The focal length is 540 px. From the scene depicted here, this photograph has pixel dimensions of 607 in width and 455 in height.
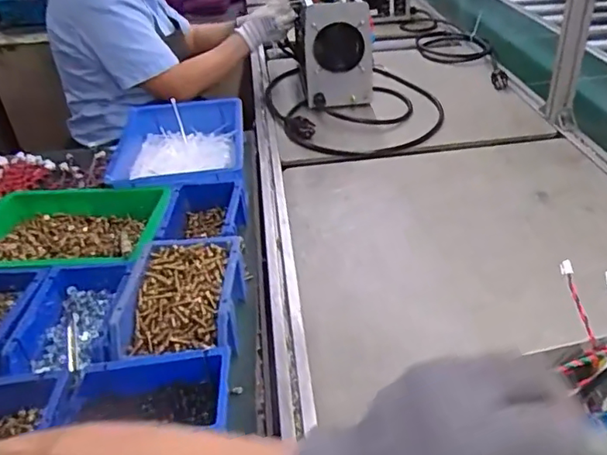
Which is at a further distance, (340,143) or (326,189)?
(340,143)

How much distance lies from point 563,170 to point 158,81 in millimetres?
878

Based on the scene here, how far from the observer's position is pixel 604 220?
82.9 cm

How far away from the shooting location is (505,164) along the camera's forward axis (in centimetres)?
97.1

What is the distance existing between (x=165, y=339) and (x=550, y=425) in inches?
18.53

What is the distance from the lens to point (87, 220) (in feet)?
2.818

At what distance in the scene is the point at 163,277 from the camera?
0.674m

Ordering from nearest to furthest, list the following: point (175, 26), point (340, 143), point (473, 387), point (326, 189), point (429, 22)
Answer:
point (473, 387)
point (326, 189)
point (340, 143)
point (175, 26)
point (429, 22)

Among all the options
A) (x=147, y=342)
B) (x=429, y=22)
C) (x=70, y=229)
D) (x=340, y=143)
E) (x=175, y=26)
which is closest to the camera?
(x=147, y=342)

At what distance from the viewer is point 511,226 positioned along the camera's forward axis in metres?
0.845

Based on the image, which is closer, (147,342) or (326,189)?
(147,342)

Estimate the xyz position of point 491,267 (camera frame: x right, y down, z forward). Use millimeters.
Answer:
(284, 60, 788)

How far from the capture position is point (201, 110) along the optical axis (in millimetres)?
1098

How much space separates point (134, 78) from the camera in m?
1.216

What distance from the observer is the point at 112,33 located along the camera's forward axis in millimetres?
1179

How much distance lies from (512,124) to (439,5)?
1392 mm

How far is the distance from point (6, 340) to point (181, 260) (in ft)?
0.631

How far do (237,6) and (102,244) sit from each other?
156.4cm

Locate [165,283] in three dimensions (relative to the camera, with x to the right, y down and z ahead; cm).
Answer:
(-16.0, 6.4, 66.8)

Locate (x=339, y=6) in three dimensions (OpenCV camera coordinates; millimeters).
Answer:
(76, -464, 1089)

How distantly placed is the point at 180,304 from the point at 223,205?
25.6cm

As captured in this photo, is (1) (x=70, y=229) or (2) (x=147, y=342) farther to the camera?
(1) (x=70, y=229)

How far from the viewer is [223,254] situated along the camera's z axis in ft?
2.291
